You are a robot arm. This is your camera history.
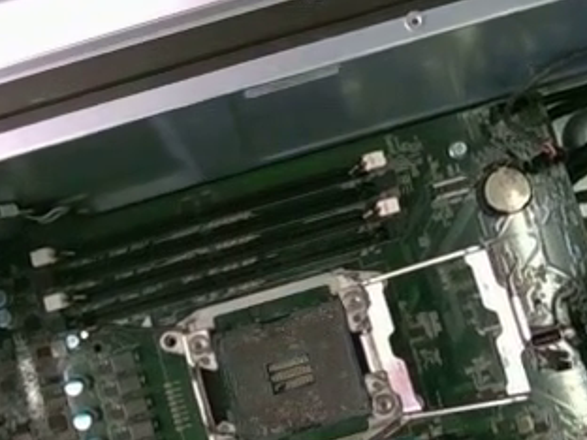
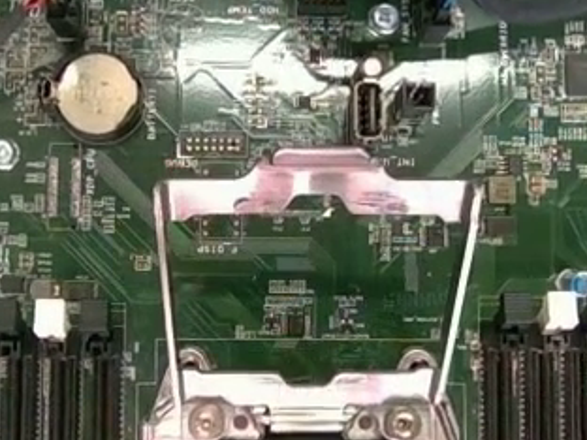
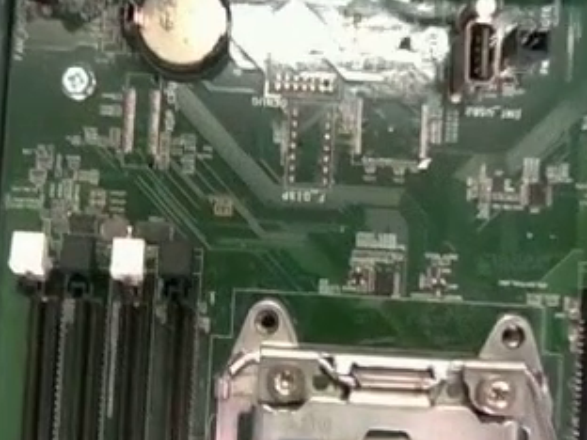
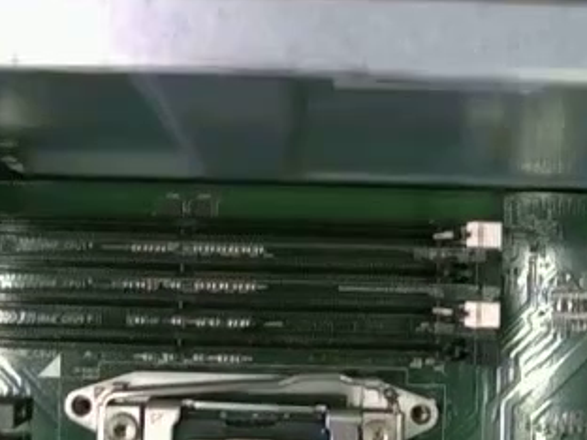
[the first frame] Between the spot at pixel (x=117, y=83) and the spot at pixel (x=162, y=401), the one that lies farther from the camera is the spot at pixel (x=162, y=401).
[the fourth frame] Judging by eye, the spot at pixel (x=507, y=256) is 8 inches from the camera.
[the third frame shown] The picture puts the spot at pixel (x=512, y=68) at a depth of 7 inches.
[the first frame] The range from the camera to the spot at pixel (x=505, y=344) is 11 inches.
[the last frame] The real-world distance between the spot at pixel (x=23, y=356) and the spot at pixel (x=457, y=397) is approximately 5 inches.
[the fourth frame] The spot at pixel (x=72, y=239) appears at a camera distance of 8 inches.
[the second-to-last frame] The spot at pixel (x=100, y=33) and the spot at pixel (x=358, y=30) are 2 inches apart.
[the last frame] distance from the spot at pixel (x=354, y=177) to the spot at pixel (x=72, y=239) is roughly 3 inches
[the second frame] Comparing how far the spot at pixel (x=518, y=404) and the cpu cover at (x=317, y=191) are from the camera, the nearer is the cpu cover at (x=317, y=191).
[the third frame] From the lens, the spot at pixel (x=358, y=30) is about 7 inches away.
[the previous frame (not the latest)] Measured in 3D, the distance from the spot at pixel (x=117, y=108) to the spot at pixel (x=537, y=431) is 5 inches.
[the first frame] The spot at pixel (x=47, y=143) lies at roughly 7 inches from the camera.
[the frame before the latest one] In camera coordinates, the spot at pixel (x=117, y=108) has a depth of 7 inches.
